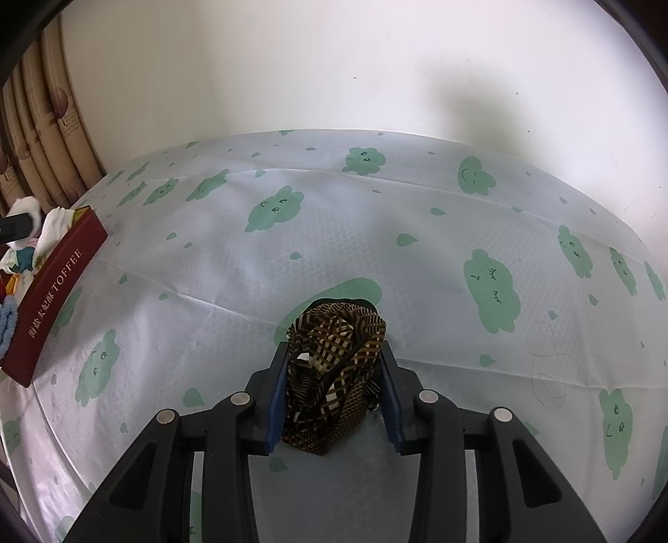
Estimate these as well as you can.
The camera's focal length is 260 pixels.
- In the actual world, pixel 518,234 is how far from pixel 347,470? In centimeters, please.
- 21.1 cm
- Along the viewing direction, how far away is pixel 144,216? In centimeters, please.
- 24.5 cm
- In this picture, how far from the camera is pixel 272,95? In centimeters, please.
- 29.9 cm
- how far apart pixel 467,303 and pixel 337,252
In centimeters, please.
- 9.1 cm
